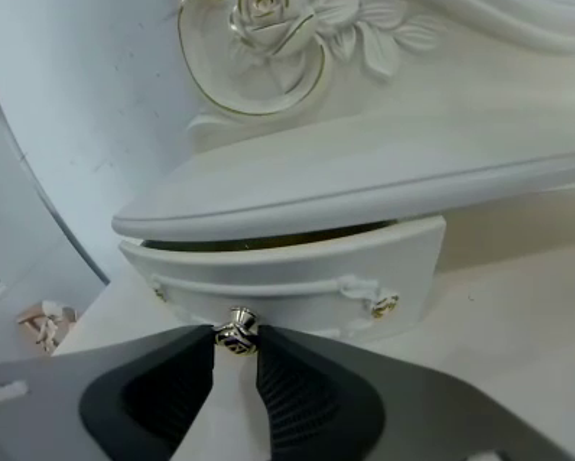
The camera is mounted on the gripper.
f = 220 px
how far away is the spot at pixel <265, 122> from the camera in this shot Answer: ~18.8 cm
Please verify whether the lens is less than 5.9 cm from the spot at pixel <267, 312>. Write 1 for yes and 0 for no. Answer: 0
What depth does the camera see the spot at pixel <221, 208> at? Answer: ~9.0 cm
Along the viewing direction, how far away is the spot at pixel <353, 171>? Answer: ~9.0 cm
So is the spot at pixel <93, 54> further from the camera than 10 cm, would you say? Write 1 for yes and 0 for no. Answer: 1
i need the depth for the spot at pixel <337, 312> Answer: ~11.0 cm
From the camera's point of view, is the spot at pixel <399, 272> more than 5 cm away? Write 1 for yes and 0 for no. Answer: 1
